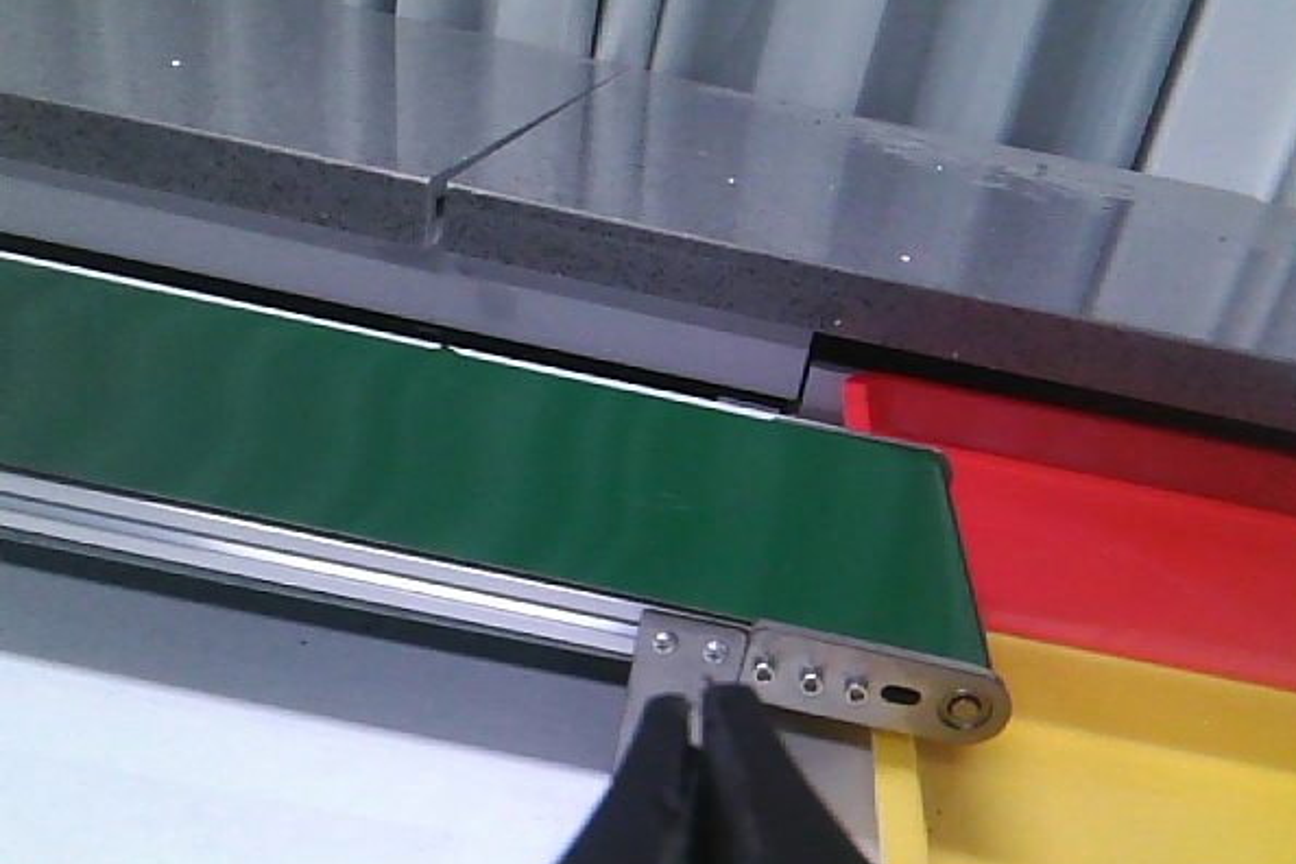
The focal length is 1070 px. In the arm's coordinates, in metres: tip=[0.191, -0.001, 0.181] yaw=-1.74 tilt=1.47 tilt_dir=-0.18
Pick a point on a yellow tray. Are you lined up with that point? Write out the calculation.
Yellow tray: at (1166, 854)
Going straight down, the gripper lands: below the picture
Error right in the picture ~ 0.182 m
Error up in the picture ~ 0.181 m
Picture right, in the arm's axes = (cos(yaw), sin(yaw)) = (cos(-1.74), sin(-1.74)) = (-0.168, -0.986)
Picture up, in the arm's axes = (-sin(yaw), cos(yaw)) = (0.986, -0.168)
Move = error right * picture right + error up * picture up = 0.182 * (-0.168, -0.986) + 0.181 * (0.986, -0.168) = (0.148, -0.210) m
Goal = tip + move = (0.191, -0.001) + (0.148, -0.210) = (0.339, -0.211) m
Length of the move = sqrt(0.148**2 + (-0.210)**2) = 0.257 m
Lined up (within 0.02 m)? 0.257 >= 0.02, so no
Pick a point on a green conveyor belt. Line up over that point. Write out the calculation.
Green conveyor belt: at (147, 391)
Going straight down, the gripper lands: below the picture
Error right in the picture ~ -0.188 m
Error up in the picture ~ 0.266 m
Picture right, in the arm's axes = (cos(yaw), sin(yaw)) = (cos(-1.74), sin(-1.74)) = (-0.168, -0.986)
Picture up, in the arm's axes = (-sin(yaw), cos(yaw)) = (0.986, -0.168)
Move = error right * picture right + error up * picture up = -0.188 * (-0.168, -0.986) + 0.266 * (0.986, -0.168) = (0.294, 0.141) m
Goal = tip + move = (0.191, -0.001) + (0.294, 0.141) = (0.485, 0.140) m
Length of the move = sqrt(0.294**2 + 0.141**2) = 0.326 m
Already lined up (within 0.02 m)? 0.326 >= 0.02, so no
